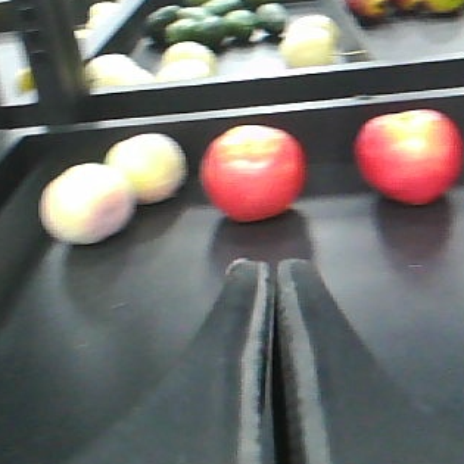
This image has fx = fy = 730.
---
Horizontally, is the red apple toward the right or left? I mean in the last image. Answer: right
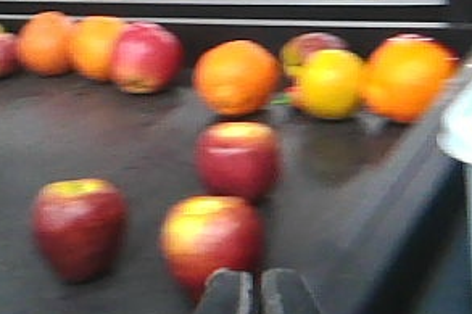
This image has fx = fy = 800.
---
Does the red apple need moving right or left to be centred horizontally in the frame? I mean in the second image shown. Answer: right
